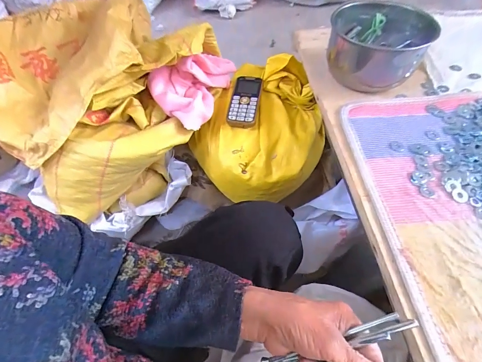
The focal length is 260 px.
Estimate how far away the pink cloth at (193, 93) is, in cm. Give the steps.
Edge pixels: (226, 59), (185, 129)
Real span ≈ 16.2 cm
Apparent span = √((226 - 185)² + (129 - 59)²) = 81 px
Depth = focal length × real span / apparent span = 260 × 16.2 / 81 = 52.0 cm
